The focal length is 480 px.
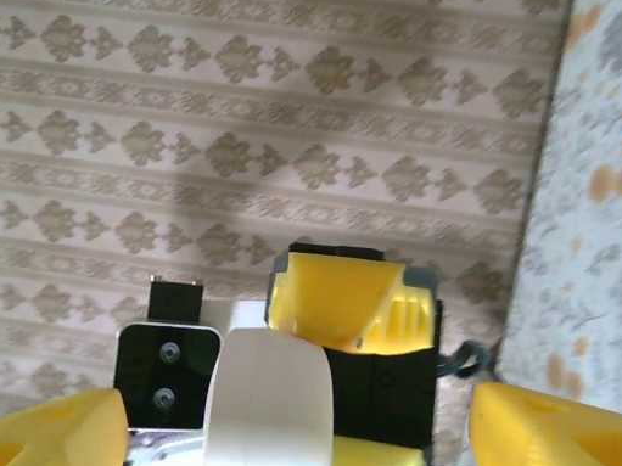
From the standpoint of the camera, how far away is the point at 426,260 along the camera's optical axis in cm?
73.5

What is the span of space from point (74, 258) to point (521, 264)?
0.68 meters

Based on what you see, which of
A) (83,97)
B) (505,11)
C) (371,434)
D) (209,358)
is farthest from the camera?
(83,97)

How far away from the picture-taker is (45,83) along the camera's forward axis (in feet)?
2.33

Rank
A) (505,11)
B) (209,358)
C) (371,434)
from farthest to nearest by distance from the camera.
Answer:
(505,11), (209,358), (371,434)

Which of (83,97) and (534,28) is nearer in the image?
(534,28)

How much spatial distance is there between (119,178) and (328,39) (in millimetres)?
382

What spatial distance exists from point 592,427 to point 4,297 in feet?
2.97

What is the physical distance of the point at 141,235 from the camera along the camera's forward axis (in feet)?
2.46

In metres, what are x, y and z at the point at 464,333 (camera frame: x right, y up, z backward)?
(0.238, -0.157, -0.750)

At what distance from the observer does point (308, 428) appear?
0.293ft

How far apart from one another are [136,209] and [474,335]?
56.4 cm

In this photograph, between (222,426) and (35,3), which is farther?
(35,3)

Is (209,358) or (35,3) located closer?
(209,358)

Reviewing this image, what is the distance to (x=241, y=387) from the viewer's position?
0.09 meters

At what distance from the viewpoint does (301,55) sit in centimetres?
69.2

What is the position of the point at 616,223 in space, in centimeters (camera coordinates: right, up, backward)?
(28.1, 0.9, -44.6)

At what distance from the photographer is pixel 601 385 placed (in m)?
0.44

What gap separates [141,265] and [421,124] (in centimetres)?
48.8

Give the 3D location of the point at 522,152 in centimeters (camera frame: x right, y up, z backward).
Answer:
(30.8, 11.7, -70.0)

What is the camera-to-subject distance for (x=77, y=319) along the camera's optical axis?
0.78 meters

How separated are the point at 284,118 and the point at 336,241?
0.664 feet

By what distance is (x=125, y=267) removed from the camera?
760 mm
